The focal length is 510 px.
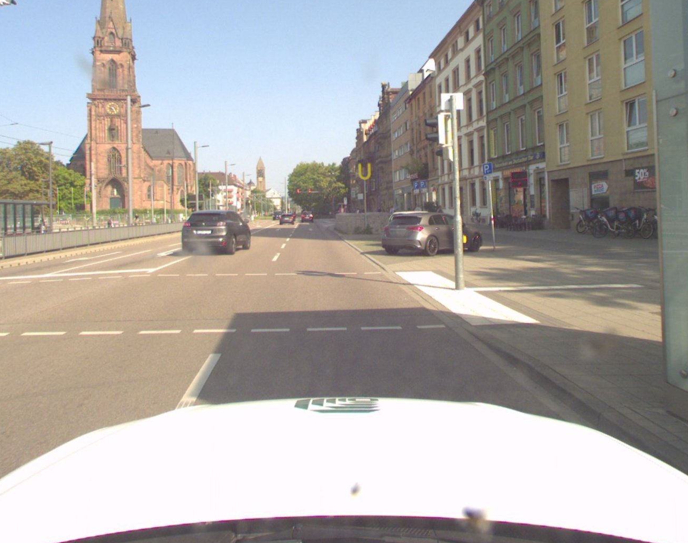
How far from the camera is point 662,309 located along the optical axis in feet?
11.7

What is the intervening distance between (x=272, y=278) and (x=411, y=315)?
196 inches

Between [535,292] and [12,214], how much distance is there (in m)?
39.3

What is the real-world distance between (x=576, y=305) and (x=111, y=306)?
714cm

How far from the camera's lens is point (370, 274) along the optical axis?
1229cm

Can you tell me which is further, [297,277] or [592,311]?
[297,277]

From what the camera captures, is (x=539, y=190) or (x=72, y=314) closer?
(x=72, y=314)

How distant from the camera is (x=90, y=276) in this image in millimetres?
12821

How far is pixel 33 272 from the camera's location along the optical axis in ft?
48.6

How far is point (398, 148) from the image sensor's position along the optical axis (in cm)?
7264

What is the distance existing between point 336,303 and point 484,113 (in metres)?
34.0

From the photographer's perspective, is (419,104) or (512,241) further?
(419,104)

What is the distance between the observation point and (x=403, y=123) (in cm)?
6770

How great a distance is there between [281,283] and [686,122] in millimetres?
8453

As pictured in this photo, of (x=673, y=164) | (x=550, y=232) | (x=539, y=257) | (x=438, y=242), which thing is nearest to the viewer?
(x=673, y=164)

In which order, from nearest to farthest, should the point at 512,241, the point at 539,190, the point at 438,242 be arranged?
the point at 438,242
the point at 512,241
the point at 539,190

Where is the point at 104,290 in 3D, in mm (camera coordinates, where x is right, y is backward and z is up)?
(-4653, -9949, -324)

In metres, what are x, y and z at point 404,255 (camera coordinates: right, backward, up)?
(1.99, -17.16, 0.58)

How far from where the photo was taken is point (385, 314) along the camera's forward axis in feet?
24.7

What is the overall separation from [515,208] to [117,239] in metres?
25.2

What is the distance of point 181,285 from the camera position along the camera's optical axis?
34.8ft

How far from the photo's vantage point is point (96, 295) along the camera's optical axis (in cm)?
931

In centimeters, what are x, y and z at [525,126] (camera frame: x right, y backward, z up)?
(1133, -3154, 904)
